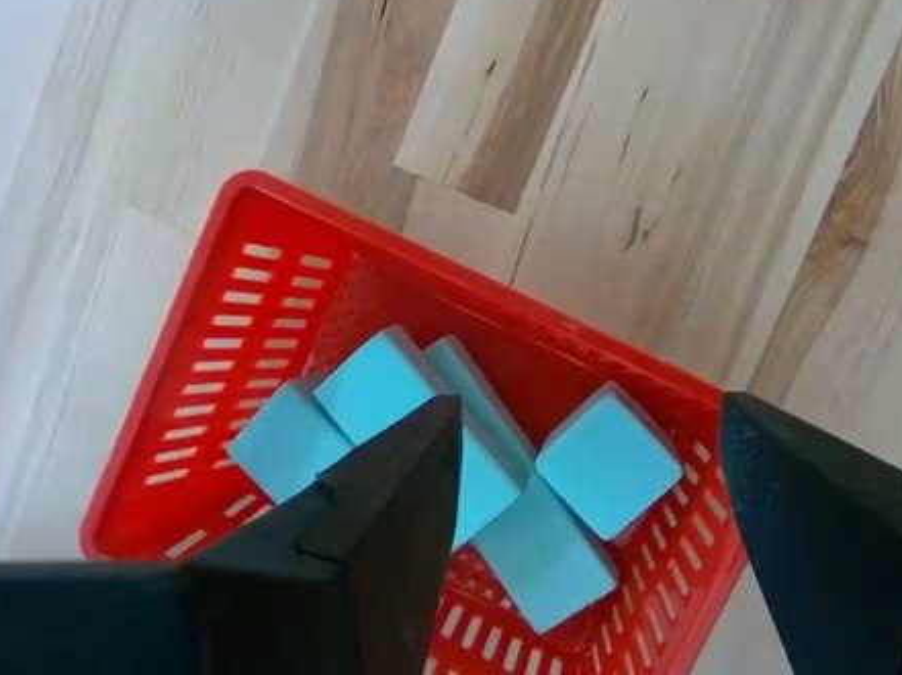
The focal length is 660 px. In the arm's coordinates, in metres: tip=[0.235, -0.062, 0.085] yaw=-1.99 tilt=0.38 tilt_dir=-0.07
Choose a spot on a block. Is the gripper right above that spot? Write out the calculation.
Block: at (608, 461)
Spot straight below the gripper: (613, 382)
Offset right in the picture ~ -0.002 m
Offset up in the picture ~ -0.021 m
Picture right, in the arm's axes = (cos(yaw), sin(yaw)) = (cos(-1.99), sin(-1.99)) = (-0.407, -0.913)
Picture up, in the arm's axes = (-sin(yaw), cos(yaw)) = (0.913, -0.407)
Move = offset right * picture right + offset up * picture up = -0.002 * (-0.407, -0.913) + (-0.021) * (0.913, -0.407) = (-0.018, 0.010) m
Target = tip + move = (0.235, -0.062) + (-0.018, 0.010) = (0.217, -0.052) m
Length of the move = sqrt((-0.018)**2 + 0.010**2) = 0.021 m
Lined up (within 0.02 m)? 0.021 >= 0.02, so no
